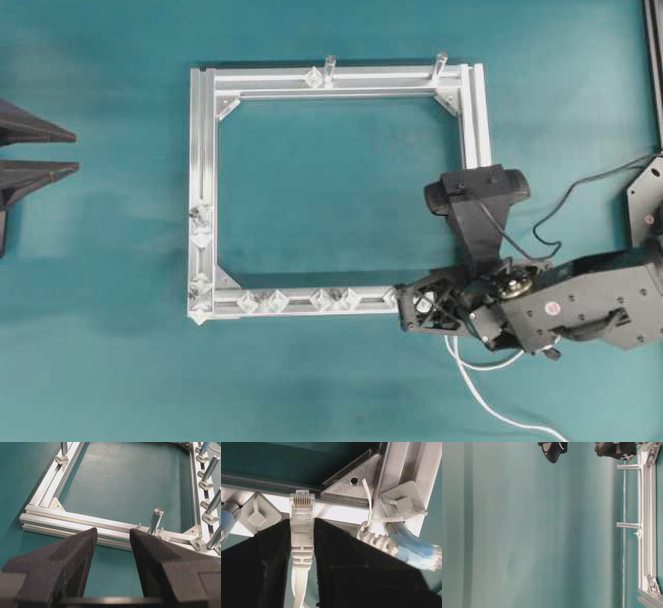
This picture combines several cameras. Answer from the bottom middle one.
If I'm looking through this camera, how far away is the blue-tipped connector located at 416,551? about 6.5 inches
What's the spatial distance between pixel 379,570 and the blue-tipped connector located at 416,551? about 3.2 inches
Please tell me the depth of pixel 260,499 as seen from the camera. about 7.5 inches
